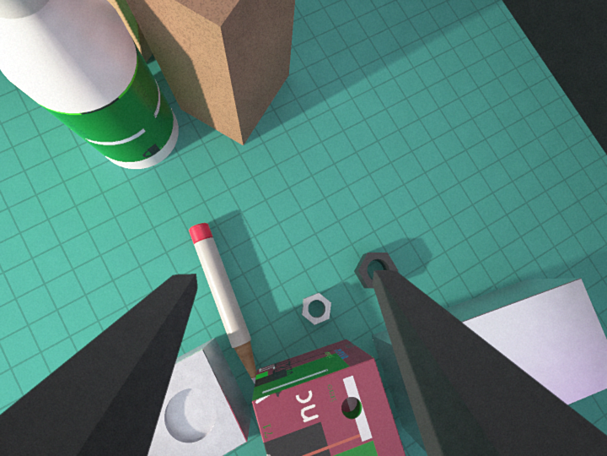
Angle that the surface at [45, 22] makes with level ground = 60 degrees
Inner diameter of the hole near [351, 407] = 11 mm
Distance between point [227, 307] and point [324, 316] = 68 mm
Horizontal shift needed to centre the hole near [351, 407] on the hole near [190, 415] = 87 mm
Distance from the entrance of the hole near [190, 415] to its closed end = 5 mm
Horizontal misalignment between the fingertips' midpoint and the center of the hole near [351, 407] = 74 mm
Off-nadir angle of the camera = 11 degrees
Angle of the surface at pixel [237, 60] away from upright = 0 degrees
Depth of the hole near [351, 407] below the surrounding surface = 11 mm
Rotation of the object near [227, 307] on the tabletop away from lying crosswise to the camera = 68 degrees
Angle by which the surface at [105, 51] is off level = 60 degrees
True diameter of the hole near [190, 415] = 29 mm
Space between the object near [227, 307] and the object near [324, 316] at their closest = 39 mm
